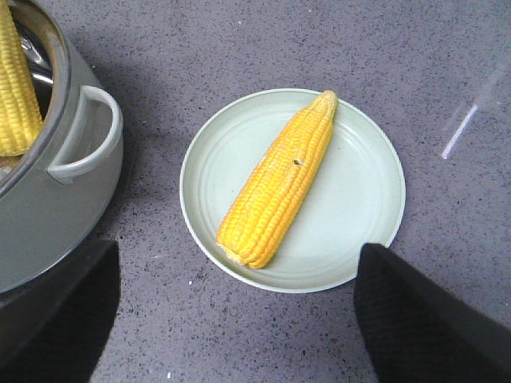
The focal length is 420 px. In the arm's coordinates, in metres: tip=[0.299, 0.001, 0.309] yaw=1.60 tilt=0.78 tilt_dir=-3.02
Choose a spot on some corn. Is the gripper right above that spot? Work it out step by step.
Corn: pixel (254, 227)
Where the gripper would land: (259, 322)
Gap right in the picture: about -0.002 m
Gap up in the picture: about 0.067 m
Picture right, in the arm's axes = (cos(yaw), sin(yaw)) = (cos(1.60), sin(1.60)) = (-0.029, 1.000)
Picture up, in the arm's axes = (-sin(yaw), cos(yaw)) = (-1.000, -0.029)
Move = gap right * picture right + gap up * picture up = -0.002 * (-0.029, 1.000) + 0.067 * (-1.000, -0.029) = (-0.067, -0.004) m
New position = tip + move = (0.299, 0.001) + (-0.067, -0.004) = (0.232, -0.003) m
Length of the move = sqrt((-0.067)^2 + (-0.004)^2) = 0.067 m
Lined up (within 0.02 m)? 0.067 >= 0.02, so no
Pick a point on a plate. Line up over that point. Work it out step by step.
Plate: pixel (353, 206)
Where the gripper would land: (259, 322)
Gap right in the picture: about 0.083 m
Gap up in the picture: about 0.097 m
Picture right, in the arm's axes = (cos(yaw), sin(yaw)) = (cos(1.60), sin(1.60)) = (-0.029, 1.000)
Picture up, in the arm's axes = (-sin(yaw), cos(yaw)) = (-1.000, -0.029)
Move = gap right * picture right + gap up * picture up = 0.083 * (-0.029, 1.000) + 0.097 * (-1.000, -0.029) = (-0.099, 0.080) m
New position = tip + move = (0.299, 0.001) + (-0.099, 0.080) = (0.200, 0.081) m
Length of the move = sqrt((-0.099)^2 + 0.080^2) = 0.127 m
Lined up to begin with (within 0.02 m)? 0.127 >= 0.02, so no
